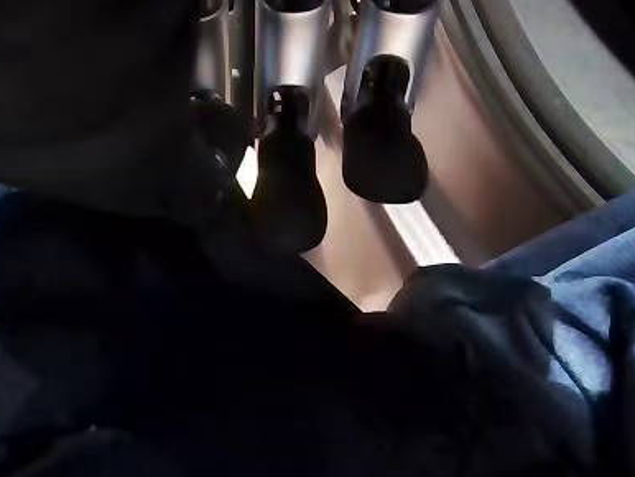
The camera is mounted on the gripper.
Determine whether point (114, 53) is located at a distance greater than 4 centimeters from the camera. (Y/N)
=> Y
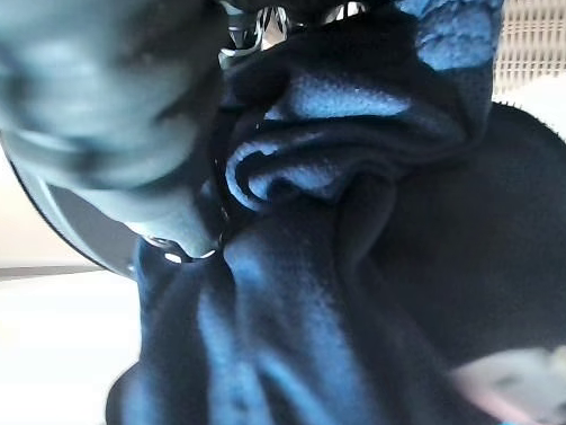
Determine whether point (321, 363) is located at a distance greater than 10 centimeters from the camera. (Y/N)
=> N
